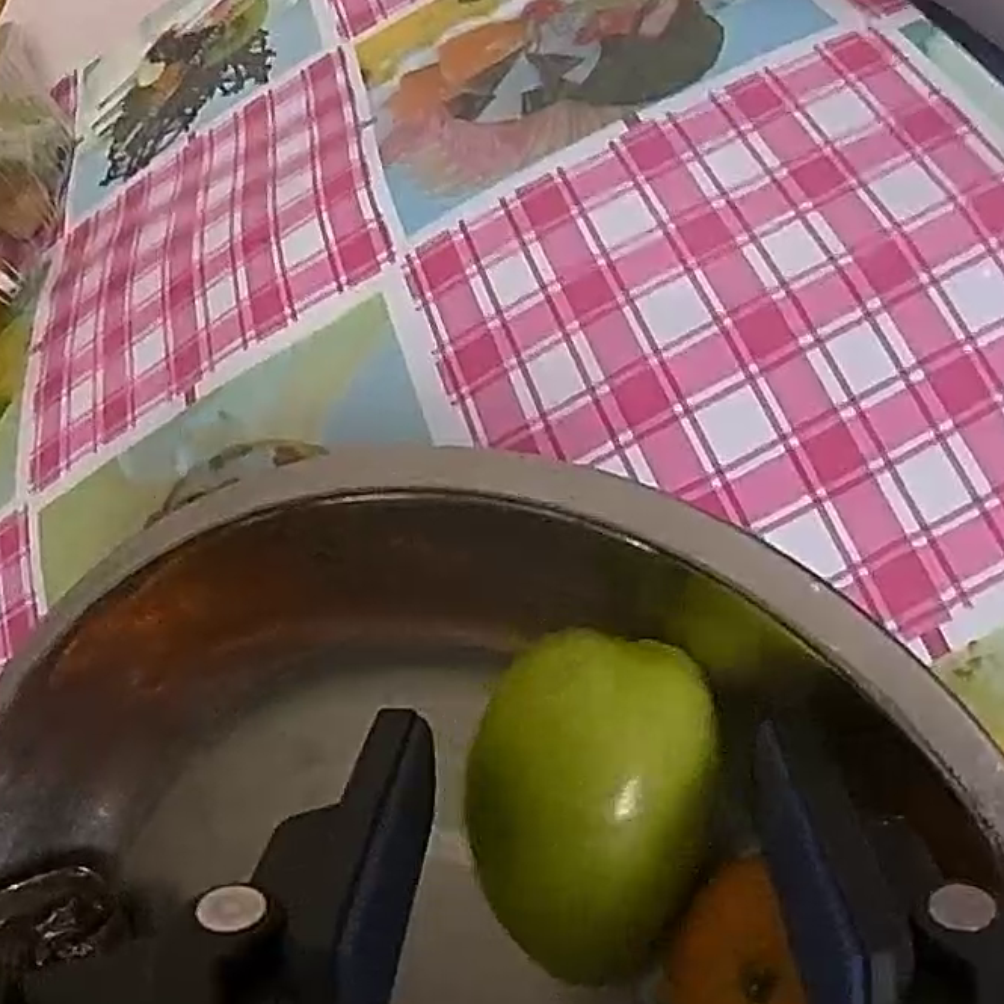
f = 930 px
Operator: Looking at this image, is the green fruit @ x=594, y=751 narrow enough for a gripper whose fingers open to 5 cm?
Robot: Yes
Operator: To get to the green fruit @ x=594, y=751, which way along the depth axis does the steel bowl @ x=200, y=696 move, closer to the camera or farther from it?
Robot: Closer
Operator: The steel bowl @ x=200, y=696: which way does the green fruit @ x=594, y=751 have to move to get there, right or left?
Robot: Left
